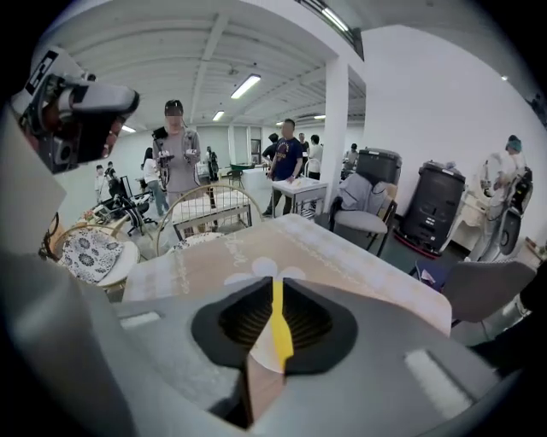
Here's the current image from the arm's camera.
(1) What is the Euclidean distance between the spot at column 221, row 238 and the grey chair at column 363, row 221, in cm?
Solution: 102.7 centimeters.
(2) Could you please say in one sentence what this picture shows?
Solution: It is a wide-angle view of a busy indoor workspace, with a cloth-covered table in front of the camera and people, chairs and equipment beyond it.
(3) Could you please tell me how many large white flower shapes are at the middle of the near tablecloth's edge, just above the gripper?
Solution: There is one large white flower shape there.
(4) From this vantage point, how far off is the spot at column 282, row 228, in cm?
Solution: 46.0 centimeters.
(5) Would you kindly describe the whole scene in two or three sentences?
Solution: The camera looks over a grey gripper mount with a yellow piece at its centre, towards a table with a pale, patterned cloth. Chairs stand around the table, and several people are standing farther back in a white room with ceiling lights. Large black cases and more equipment are on the right.
(6) How much distance separates the camera from the spot at column 234, row 151, in cm?
Solution: 515.4 centimeters.
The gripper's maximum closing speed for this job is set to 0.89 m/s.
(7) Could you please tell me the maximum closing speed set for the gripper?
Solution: 0.89 m/s.
(8) Guess how far the grey chair at column 363, row 221 is from the lens. I need it in cm.
Solution: 92.4 centimeters.
